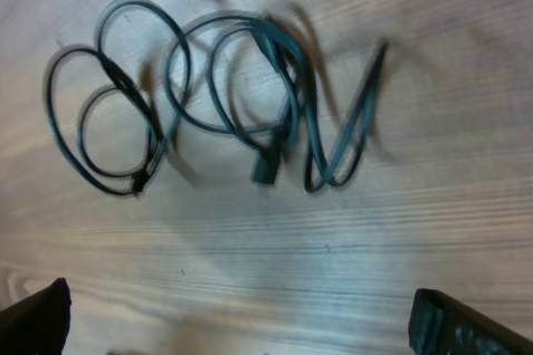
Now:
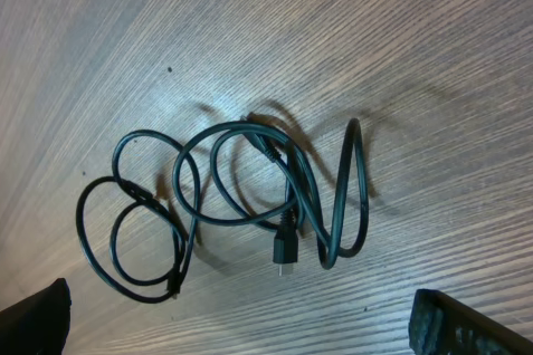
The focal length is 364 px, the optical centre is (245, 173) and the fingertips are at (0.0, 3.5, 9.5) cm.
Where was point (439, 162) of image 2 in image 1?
[453, 112]
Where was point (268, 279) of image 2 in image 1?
[238, 198]
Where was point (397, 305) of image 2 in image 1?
[359, 247]
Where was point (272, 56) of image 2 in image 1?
out of view
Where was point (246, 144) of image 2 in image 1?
[252, 46]
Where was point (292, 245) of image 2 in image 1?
[272, 168]
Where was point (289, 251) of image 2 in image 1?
[269, 173]
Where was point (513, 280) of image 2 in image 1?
[480, 246]
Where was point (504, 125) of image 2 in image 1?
out of view
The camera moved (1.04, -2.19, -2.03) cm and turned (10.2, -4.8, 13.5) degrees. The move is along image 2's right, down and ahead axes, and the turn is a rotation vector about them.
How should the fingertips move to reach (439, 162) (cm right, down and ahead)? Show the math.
In image 1: (453, 112)
Lens distortion: small
Without the rotation = (453, 112) rotated by (-10.2, 4.8, -13.5) degrees = (476, 124)
Parallax in y = 124 - 162 = -38 px
Pixels from centre = 124 - 173 = -49 px
Depth = (focal length × move down - pixels from centre × move ahead) / parallax = (364 × (-2.19) - (-49) × (-2.03)) / (-38) = (-797.16 - 99.47) / (-38) = -896.63 / (-38) = 23.6 cm
Right of the camera = (x - centre x) × depth / focal length = (439 - 245) × 23.6 / 364 = 12.6 cm
Down from the camera = (y - centre y) × depth / focal length = (162 - 173) × 23.6 / 364 = -0.7 cm
From the fingertips = (right, down, depth) - fingertips = (12.6, -0.7, 23.6) - (0.0, 3.5, 9.5) = (12.6, -4.2, 14.1) cm
Would closing now pinch that exact spot? no
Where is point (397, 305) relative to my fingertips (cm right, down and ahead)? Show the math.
In image 1: (359, 247)
Lens distortion: small
Without the rotation = (359, 247) rotated by (-10.2, 4.8, -13.5) degrees = (423, 285)
Parallax in x = 423 - 397 = 26 px
Pixels from centre = 423 - 245 = 178 px
Depth = (focal length × move right - pixels from centre × move ahead) / parallax = (364 × 1.04 - 178 × (-2.03)) / 26 = (378.56 - (-361.34)) / 26 = 739.9 / 26 = 28.5 cm
Right of the camera = (x - centre x) × depth / focal length = (397 - 245) × 28.5 / 364 = 11.9 cm
Down from the camera = (y - centre y) × depth / focal length = (305 - 173) × 28.5 / 364 = 10.3 cm
From the fingertips = (right, down, depth) - fingertips = (11.9, 10.3, 28.5) - (0.0, 3.5, 9.5) = (11.9, 6.8, 19.0) cm
Would closing now pinch that exact spot? no
